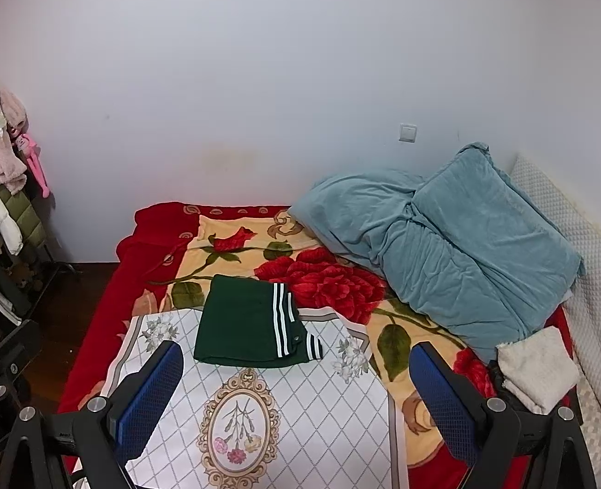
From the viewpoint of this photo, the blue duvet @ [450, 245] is 34.3 in away.
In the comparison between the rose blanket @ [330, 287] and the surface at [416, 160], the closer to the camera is the rose blanket @ [330, 287].
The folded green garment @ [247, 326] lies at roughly 30.8 in from the camera.
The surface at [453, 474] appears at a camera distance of 17.9 in.
